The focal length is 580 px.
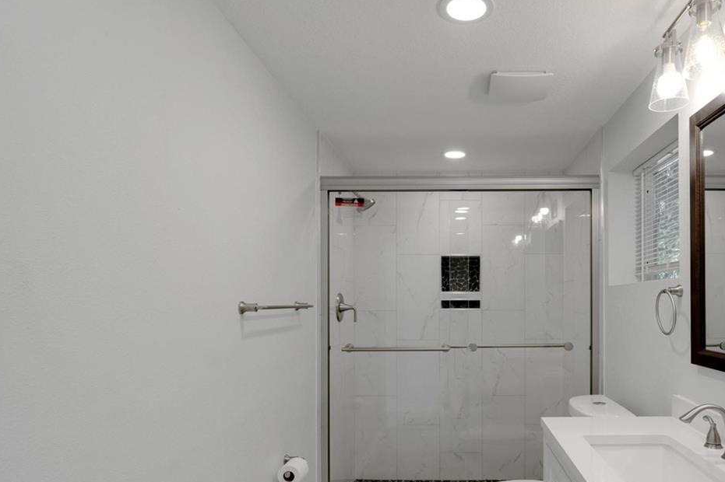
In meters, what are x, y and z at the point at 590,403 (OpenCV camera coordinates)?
(1.12, 0.80, 2.66)

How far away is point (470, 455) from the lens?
3.20 m

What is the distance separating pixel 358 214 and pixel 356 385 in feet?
3.19

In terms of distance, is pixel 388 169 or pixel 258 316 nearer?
pixel 258 316

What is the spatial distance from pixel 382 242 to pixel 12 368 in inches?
93.4

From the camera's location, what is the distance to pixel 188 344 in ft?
5.53

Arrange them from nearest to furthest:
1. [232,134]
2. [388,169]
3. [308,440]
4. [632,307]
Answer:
[232,134]
[632,307]
[308,440]
[388,169]

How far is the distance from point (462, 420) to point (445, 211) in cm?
120

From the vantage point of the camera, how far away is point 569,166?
383cm

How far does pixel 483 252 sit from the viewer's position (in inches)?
127

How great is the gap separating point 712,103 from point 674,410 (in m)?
1.04

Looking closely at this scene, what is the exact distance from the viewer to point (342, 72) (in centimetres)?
244

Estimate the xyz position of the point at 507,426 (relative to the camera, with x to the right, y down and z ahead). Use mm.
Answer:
(828, 1061, 3157)

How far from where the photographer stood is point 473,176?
330 cm

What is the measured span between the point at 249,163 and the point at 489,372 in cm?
179

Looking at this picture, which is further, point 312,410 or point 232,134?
point 312,410

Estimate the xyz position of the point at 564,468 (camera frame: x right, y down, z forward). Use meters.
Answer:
(0.55, 0.63, 1.48)

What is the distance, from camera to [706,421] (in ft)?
5.25

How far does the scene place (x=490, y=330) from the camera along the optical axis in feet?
10.5

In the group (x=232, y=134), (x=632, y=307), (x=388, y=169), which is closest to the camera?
(x=232, y=134)

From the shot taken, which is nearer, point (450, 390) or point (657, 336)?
point (657, 336)

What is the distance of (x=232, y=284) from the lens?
2.02 metres

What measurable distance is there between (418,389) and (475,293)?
25.6 inches
